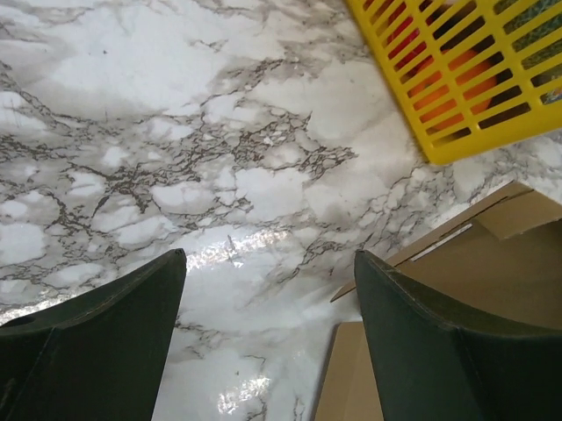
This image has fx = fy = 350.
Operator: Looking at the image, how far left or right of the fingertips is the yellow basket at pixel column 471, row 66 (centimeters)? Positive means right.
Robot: 16.2
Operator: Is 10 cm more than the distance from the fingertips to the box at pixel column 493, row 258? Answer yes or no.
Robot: no
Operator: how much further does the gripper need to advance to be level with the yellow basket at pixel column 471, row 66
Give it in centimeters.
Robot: 19.4
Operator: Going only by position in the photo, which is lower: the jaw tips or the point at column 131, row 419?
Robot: the point at column 131, row 419
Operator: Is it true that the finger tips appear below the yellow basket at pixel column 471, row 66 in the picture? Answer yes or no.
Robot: yes
